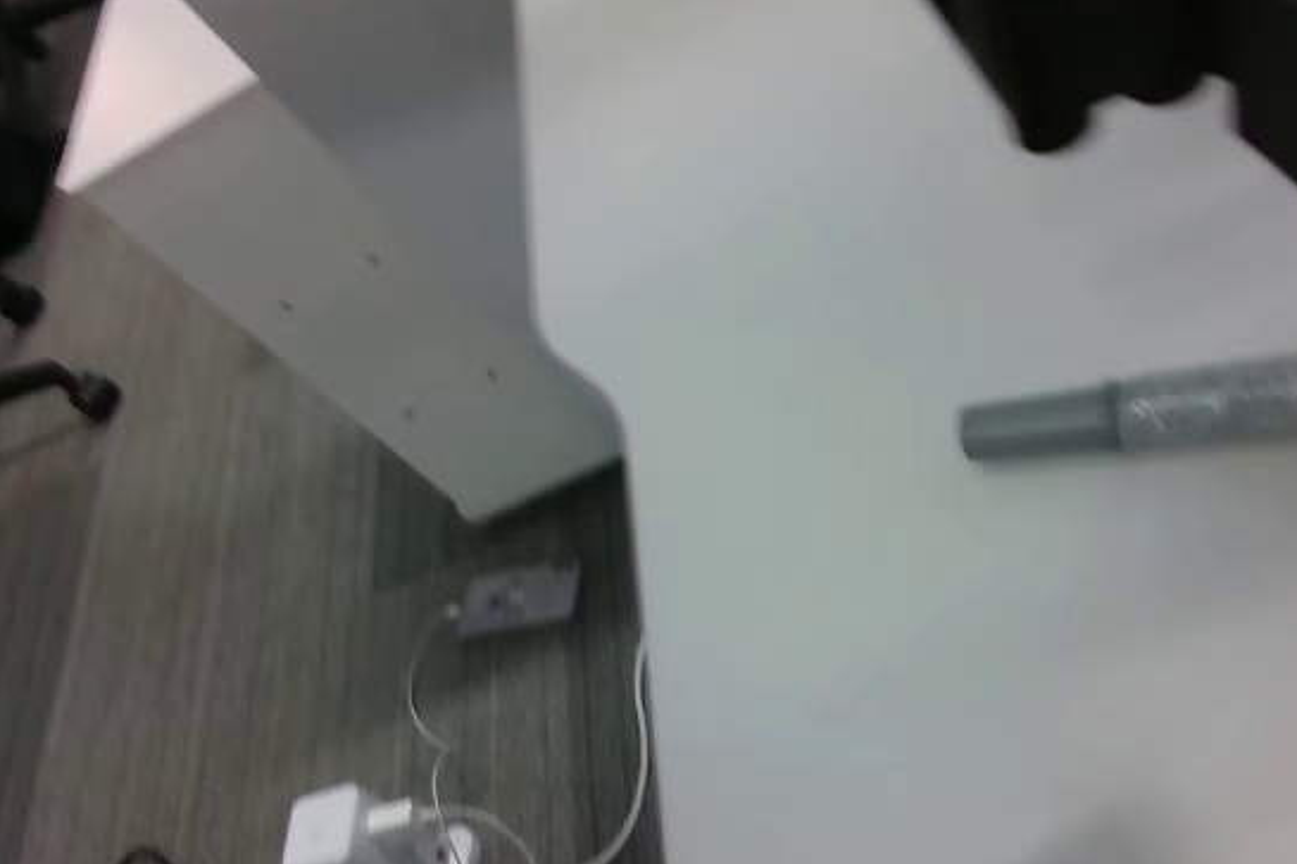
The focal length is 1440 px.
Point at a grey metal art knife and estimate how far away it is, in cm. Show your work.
Location: (1255, 398)
Edge pixels: (1235, 361), (1243, 444)
Size in the image = √((1243 - 1235)² + (444 - 361)²) = 83 px
Actual size ≈ 1.6 cm
Distance from the camera = focal length · actual size / size in the image = 1440 · 1.6 / 83 = 27.8 cm
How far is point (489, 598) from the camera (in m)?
1.60
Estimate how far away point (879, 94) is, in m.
0.38
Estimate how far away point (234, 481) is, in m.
1.95
